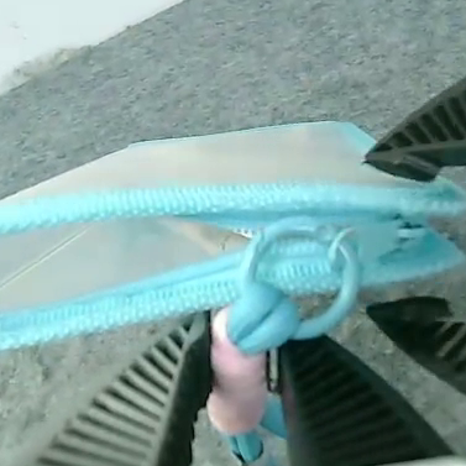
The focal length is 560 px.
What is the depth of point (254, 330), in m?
0.112
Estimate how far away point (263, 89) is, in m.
0.311
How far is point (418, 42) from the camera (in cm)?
29.7
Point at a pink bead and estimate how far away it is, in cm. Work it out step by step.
Pixel: (236, 401)
Endpoints: (212, 371), (265, 374)
Size in pixels = √((265 − 212)² + (374 − 371)²) = 53 px
True size ≈ 1.1 cm
Depth = focal length × true size ÷ size in pixels = 560 × 1.1 ÷ 53 = 11.6 cm
